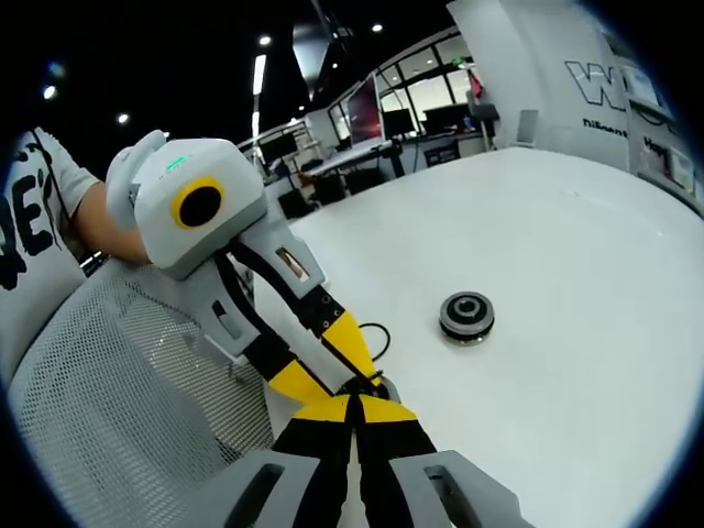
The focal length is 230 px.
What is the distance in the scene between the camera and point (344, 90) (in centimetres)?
351.1

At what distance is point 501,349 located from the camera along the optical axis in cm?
13.8

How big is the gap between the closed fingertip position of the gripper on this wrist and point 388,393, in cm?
1.7

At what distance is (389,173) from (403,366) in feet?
6.684

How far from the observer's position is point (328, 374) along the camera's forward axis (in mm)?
172

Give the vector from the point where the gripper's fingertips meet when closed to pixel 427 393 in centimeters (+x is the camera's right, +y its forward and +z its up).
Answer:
(4.3, 0.9, -1.2)

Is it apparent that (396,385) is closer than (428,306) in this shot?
Yes

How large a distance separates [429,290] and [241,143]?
5.221m

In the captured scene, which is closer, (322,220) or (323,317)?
(323,317)

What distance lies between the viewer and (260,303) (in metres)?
0.299

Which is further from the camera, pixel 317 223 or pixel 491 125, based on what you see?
pixel 491 125

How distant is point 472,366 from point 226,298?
16.3 cm

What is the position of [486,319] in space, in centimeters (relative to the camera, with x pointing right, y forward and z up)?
(9.2, 14.2, -2.7)

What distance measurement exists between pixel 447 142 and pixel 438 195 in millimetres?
1678

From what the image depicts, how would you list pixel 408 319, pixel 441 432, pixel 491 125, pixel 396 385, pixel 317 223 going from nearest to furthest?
pixel 441 432
pixel 396 385
pixel 408 319
pixel 317 223
pixel 491 125

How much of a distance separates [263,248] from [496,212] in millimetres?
333

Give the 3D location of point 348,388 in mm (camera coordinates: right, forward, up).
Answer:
(-4, 136, -69)

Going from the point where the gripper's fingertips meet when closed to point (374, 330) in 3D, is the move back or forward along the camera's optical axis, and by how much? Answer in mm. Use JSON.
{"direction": "forward", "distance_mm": 71}

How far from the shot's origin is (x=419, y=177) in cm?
59.8

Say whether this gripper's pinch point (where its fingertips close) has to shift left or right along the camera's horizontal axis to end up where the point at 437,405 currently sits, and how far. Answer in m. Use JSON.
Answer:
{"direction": "right", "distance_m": 0.048}

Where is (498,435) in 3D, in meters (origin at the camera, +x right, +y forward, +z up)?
(0.083, 0.092, -0.089)

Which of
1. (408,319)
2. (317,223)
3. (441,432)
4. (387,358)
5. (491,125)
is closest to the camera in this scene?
(441,432)

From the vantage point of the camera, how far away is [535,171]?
0.425m

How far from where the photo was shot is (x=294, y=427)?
0.231ft

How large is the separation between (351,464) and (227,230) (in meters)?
0.155

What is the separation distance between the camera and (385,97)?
3.139 meters

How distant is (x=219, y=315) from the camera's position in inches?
4.60
